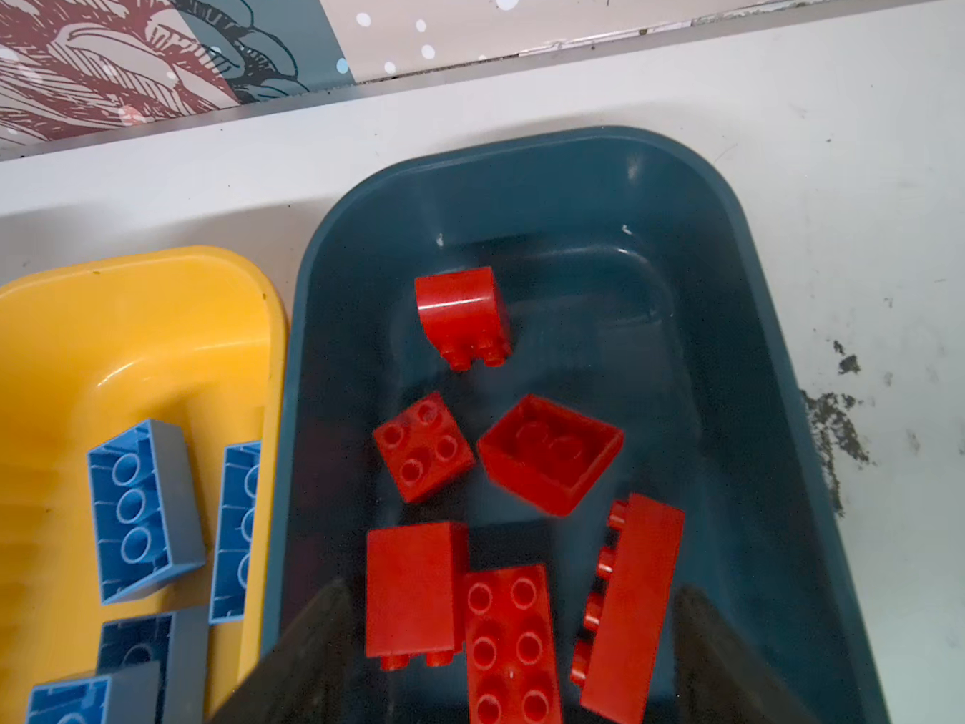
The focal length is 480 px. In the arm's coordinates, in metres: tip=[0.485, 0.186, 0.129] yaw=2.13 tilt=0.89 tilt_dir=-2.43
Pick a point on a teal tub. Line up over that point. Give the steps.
Teal tub: pixel (730, 328)
Spot straight below the gripper: (551, 584)
Offset right in the picture ≈ 0.070 m
Offset up in the picture ≈ 0.079 m
Picture right, in the arm's axes = (cos(yaw), sin(yaw)) = (cos(2.13), sin(2.13)) = (-0.531, 0.848)
Picture up, in the arm's axes = (-sin(yaw), cos(yaw)) = (-0.848, -0.531)
Move = offset right × picture right + offset up × picture up = 0.070 × (-0.531, 0.848) + 0.079 × (-0.848, -0.531) = (-0.104, 0.017) m
Goal = tip + move = (0.485, 0.186) + (-0.104, 0.017) = (0.381, 0.203) m
Distance to move = √((-0.104)² + 0.017²) = 0.105 m
Lined up already (within 0.02 m)? 0.105 ≥ 0.02, so no
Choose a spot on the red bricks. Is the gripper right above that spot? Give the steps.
Red bricks: pixel (510, 654)
Spot straight below the gripper: (551, 584)
Offset right in the picture ≈ -0.015 m
Offset up in the picture ≈ -0.021 m
Picture right, in the arm's axes = (cos(yaw), sin(yaw)) = (cos(2.13), sin(2.13)) = (-0.531, 0.848)
Picture up, in the arm's axes = (-sin(yaw), cos(yaw)) = (-0.848, -0.531)
Move = offset right × picture right + offset up × picture up = -0.015 × (-0.531, 0.848) + (-0.021) × (-0.848, -0.531) = (0.026, -0.002) m
Goal = tip + move = (0.485, 0.186) + (0.026, -0.002) = (0.511, 0.184) m
Distance to move = √(0.026² + (-0.002)²) = 0.026 m
Lined up (within 0.02 m)? 0.026 ≥ 0.02, so no
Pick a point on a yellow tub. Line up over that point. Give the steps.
Yellow tub: pixel (13, 358)
Spot straight below the gripper: (551, 584)
Offset right in the picture ≈ -0.237 m
Offset up in the picture ≈ 0.086 m
Picture right, in the arm's axes = (cos(yaw), sin(yaw)) = (cos(2.13), sin(2.13)) = (-0.531, 0.848)
Picture up, in the arm's axes = (-sin(yaw), cos(yaw)) = (-0.848, -0.531)
Move = offset right × picture right + offset up × picture up = -0.237 × (-0.531, 0.848) + 0.086 × (-0.848, -0.531) = (0.053, -0.247) m
Goal = tip + move = (0.485, 0.186) + (0.053, -0.247) = (0.538, -0.061) m
Distance to move = √(0.053² + (-0.247)²) = 0.253 m
Lined up already (within 0.02 m)? 0.253 ≥ 0.02, so no
